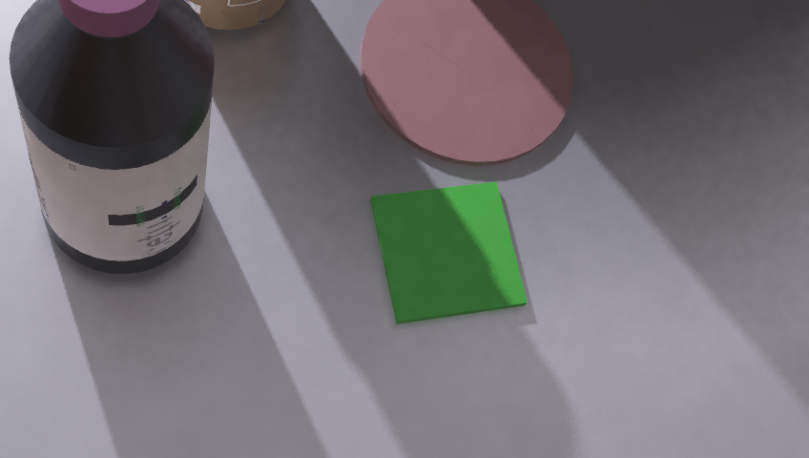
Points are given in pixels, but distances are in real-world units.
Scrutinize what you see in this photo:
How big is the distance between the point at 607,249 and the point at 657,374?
5.9 centimetres

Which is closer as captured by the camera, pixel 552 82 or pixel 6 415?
pixel 6 415

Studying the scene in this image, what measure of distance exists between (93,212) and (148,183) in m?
0.03

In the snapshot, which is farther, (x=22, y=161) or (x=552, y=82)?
(x=552, y=82)

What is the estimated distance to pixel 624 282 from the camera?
0.53 metres

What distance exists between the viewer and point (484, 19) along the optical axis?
0.56m

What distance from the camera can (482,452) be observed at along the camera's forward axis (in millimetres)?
487

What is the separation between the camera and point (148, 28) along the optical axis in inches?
14.42

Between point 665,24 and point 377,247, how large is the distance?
190mm

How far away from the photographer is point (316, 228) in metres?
0.51

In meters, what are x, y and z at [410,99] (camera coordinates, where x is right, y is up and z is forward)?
(0.003, 0.058, 0.539)

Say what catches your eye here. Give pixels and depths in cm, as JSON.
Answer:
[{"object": "tile", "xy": [446, 252], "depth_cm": 51.4}]

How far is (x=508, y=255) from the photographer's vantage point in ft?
1.70

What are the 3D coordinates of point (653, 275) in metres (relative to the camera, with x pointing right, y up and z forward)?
(0.110, -0.020, 0.532)

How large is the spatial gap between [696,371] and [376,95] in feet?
0.60

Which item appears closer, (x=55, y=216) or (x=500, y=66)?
(x=55, y=216)

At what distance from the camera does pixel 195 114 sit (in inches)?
15.52

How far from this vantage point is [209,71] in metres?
0.40
